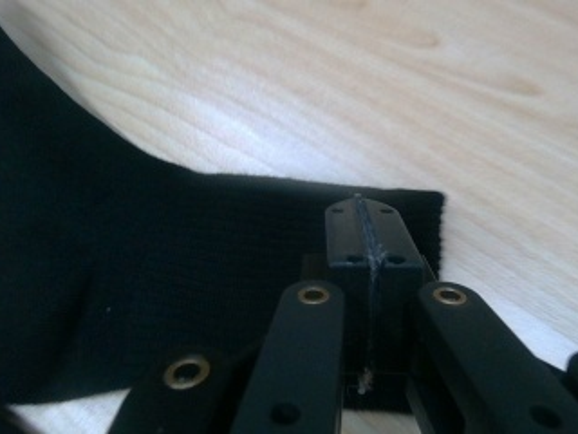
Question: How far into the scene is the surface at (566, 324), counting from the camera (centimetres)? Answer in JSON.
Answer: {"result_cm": 12.4}

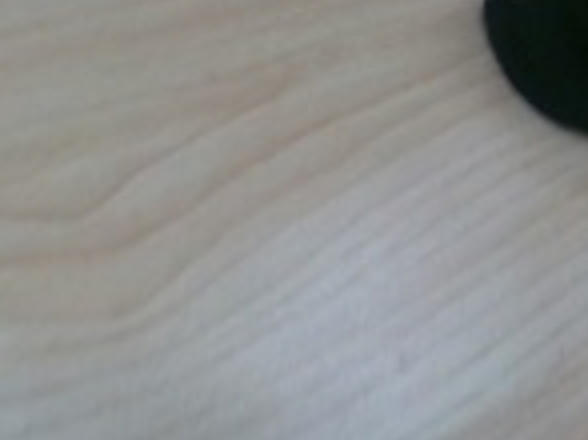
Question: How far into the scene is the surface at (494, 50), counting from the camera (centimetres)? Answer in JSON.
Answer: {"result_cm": 22.9}

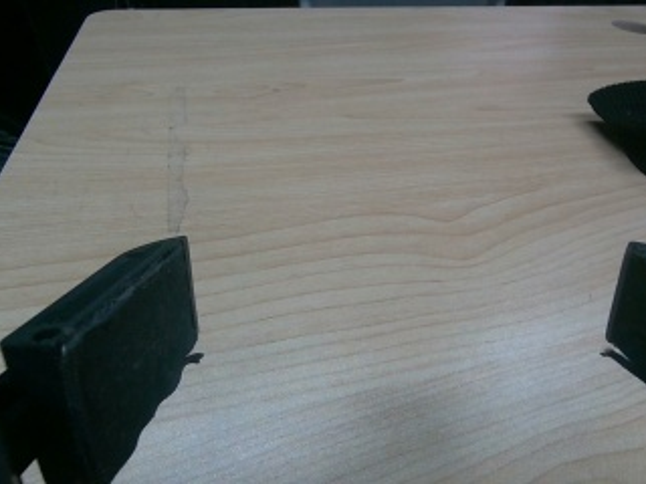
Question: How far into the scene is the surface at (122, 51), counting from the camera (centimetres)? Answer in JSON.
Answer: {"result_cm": 35.3}

